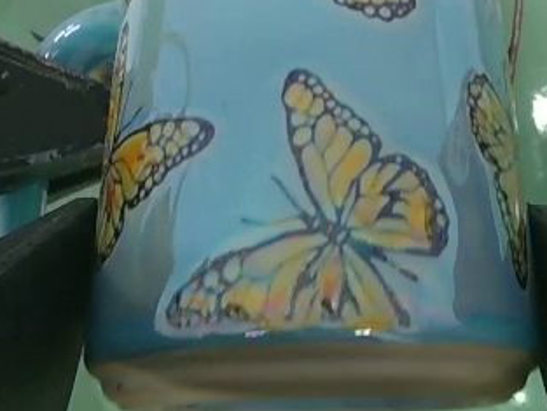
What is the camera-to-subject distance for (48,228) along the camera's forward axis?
5.01 inches

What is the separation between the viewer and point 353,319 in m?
0.10

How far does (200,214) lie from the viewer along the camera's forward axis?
10.3cm

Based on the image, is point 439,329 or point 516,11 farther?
point 516,11

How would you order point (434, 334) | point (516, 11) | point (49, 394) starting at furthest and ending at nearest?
1. point (516, 11)
2. point (49, 394)
3. point (434, 334)

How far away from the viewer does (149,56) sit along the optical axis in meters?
0.12

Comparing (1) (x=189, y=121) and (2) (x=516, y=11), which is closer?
(1) (x=189, y=121)

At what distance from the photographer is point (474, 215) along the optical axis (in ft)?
0.34

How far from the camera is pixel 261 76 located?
4.18 inches

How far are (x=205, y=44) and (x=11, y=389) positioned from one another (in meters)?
0.06

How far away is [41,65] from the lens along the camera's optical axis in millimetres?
182

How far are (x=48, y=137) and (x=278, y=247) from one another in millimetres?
101

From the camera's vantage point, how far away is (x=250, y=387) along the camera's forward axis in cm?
10.7

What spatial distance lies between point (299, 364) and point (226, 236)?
2.1cm

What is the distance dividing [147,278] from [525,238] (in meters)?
0.06

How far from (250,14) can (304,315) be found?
0.159 ft

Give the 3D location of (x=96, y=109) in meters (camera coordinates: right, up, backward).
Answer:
(-0.046, 0.025, -0.183)

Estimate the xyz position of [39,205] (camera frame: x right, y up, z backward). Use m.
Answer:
(-0.060, 0.000, -0.182)

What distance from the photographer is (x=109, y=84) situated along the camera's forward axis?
0.19m

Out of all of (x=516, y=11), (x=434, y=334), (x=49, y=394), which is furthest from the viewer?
(x=516, y=11)

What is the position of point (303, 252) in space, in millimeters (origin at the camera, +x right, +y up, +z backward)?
(4, -6, -98)

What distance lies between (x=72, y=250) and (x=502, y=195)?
0.260ft
